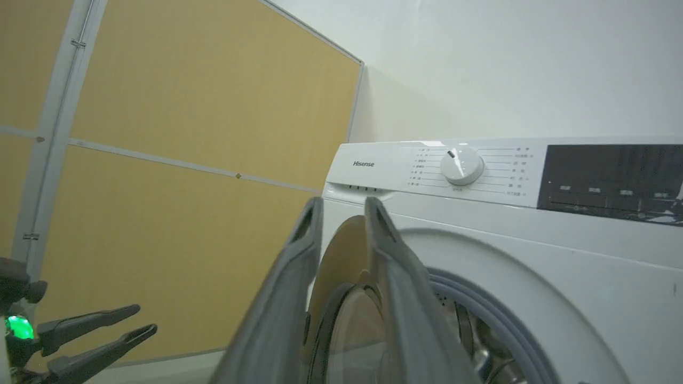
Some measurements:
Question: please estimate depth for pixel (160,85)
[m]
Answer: It's roughly 0.835 metres from the lens.

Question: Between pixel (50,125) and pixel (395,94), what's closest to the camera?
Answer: Going with pixel (50,125).

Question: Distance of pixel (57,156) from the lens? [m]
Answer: The depth is 0.685 metres.

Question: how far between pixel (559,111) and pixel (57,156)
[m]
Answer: About 1.448 metres, straight-line.

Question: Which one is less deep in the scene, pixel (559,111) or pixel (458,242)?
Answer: Looks like pixel (458,242).

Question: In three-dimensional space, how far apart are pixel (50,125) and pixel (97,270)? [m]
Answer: 0.435 metres or so.

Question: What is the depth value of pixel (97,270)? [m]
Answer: It's 0.764 metres away.

